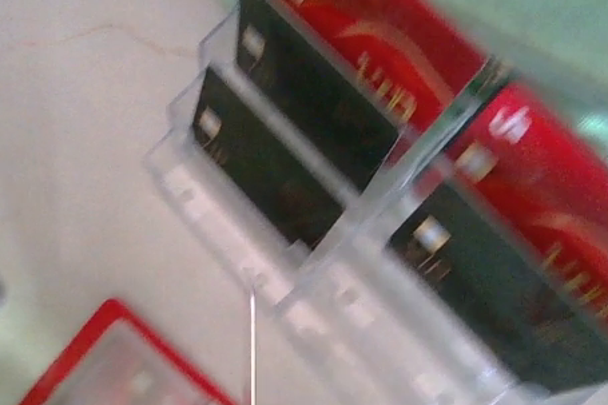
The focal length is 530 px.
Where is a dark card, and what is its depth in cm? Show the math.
Location: (279, 54)
Edge pixels: (239, 11), (383, 160)
Span in pixels = √((383 - 239)² + (160 - 11)²) = 207 px
Real span ≈ 8.3 cm
Depth = focal length · real span / span in pixels = 530 · 8.3 / 207 = 21.3 cm
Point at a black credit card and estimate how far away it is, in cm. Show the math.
Location: (537, 330)
Edge pixels: (417, 210), (591, 384)
Span in pixels = √((591 - 417)² + (384 - 210)²) = 246 px
Real span ≈ 8.4 cm
Depth = focal length · real span / span in pixels = 530 · 8.4 / 246 = 18.1 cm
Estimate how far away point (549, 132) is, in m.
0.161
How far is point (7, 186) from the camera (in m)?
0.298
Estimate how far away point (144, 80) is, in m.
0.299
